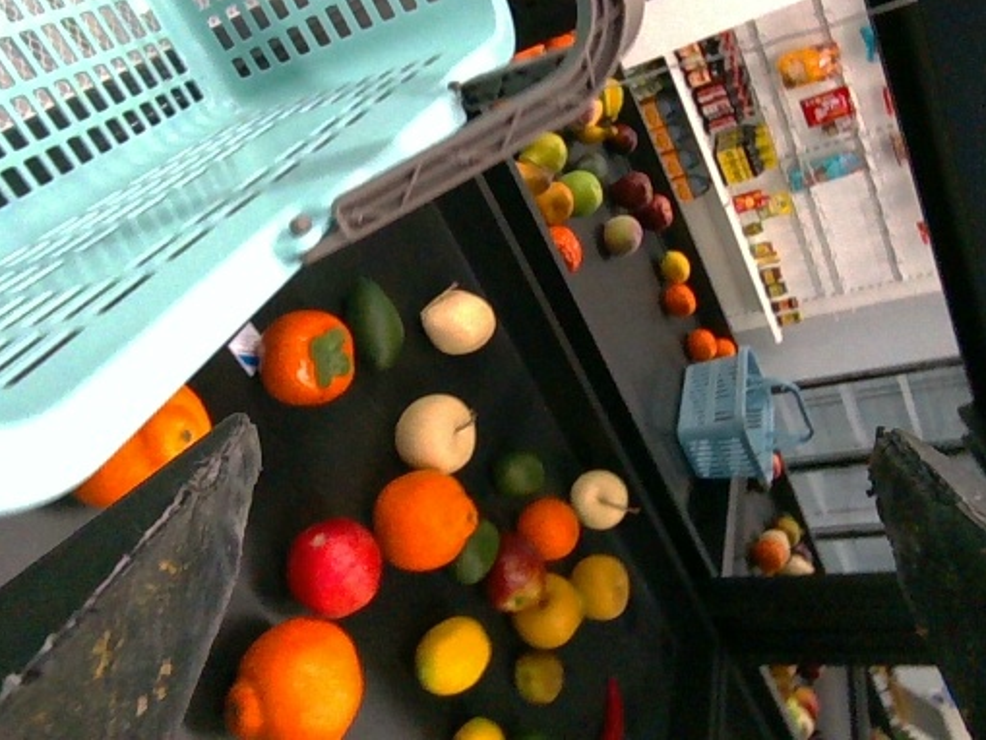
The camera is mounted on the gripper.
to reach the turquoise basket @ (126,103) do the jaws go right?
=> no
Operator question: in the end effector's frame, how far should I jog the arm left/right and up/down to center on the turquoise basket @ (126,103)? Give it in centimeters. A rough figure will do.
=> 21 cm to the left / 6 cm down
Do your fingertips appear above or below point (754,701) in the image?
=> above
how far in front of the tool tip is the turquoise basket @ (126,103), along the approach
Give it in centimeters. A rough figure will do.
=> 34 cm
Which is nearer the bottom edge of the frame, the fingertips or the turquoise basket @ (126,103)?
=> the fingertips
